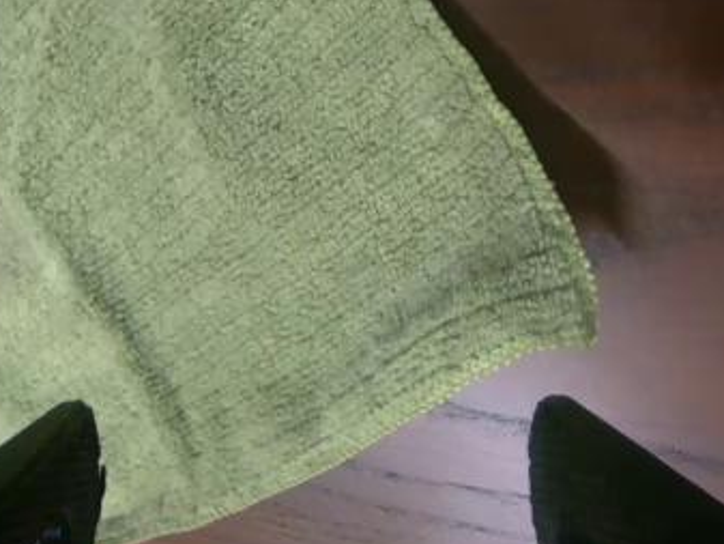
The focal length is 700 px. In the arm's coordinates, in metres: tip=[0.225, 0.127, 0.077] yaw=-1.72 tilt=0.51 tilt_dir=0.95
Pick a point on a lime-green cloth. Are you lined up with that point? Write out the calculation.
Lime-green cloth: pixel (76, 67)
Where the gripper would land: (449, 295)
Offset right in the picture ≈ -0.126 m
Offset up in the picture ≈ 0.050 m
Picture right, in the arm's axes = (cos(yaw), sin(yaw)) = (cos(-1.72), sin(-1.72)) = (-0.149, -0.989)
Picture up, in the arm's axes = (-sin(yaw), cos(yaw)) = (0.989, -0.149)
Move = offset right × picture right + offset up × picture up = -0.126 × (-0.149, -0.989) + 0.050 × (0.989, -0.149) = (0.068, 0.117) m
Target = tip + move = (0.225, 0.127) + (0.068, 0.117) = (0.293, 0.244) m
Length of the move = √(0.068² + 0.117²) = 0.135 m
Lined up (within 0.02 m)? 0.135 ≥ 0.02, so no
